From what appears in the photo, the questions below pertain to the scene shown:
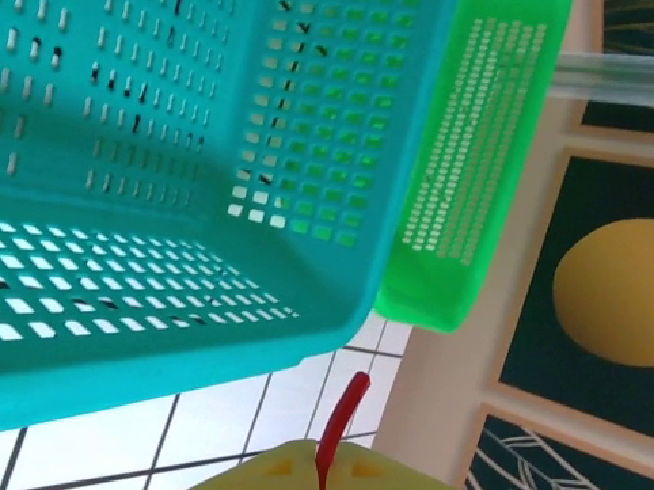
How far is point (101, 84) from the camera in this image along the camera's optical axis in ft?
0.777

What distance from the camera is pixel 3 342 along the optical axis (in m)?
0.131

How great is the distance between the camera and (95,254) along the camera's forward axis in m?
0.214

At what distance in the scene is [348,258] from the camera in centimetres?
28.5

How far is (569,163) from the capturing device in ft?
2.321

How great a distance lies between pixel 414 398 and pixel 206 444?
403 mm

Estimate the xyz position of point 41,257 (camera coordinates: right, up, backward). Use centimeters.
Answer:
(-10.2, -0.4, -18.7)

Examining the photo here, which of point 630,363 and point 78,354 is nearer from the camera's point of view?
point 78,354

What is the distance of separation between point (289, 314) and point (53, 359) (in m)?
0.128

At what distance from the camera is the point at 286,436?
1.539ft

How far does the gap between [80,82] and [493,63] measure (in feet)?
1.399

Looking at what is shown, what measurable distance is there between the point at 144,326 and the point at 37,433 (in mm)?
129

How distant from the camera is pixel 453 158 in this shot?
1.757 ft

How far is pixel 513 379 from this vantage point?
67.2cm

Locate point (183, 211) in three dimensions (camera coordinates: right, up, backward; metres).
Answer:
(-0.079, 0.019, -0.296)

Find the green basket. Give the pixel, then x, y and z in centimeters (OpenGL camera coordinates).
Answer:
(478, 145), at (14.7, 9.6, -53.2)

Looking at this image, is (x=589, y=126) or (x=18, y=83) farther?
(x=589, y=126)

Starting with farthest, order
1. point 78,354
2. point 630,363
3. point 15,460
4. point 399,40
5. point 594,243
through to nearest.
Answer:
point 594,243 → point 630,363 → point 399,40 → point 15,460 → point 78,354
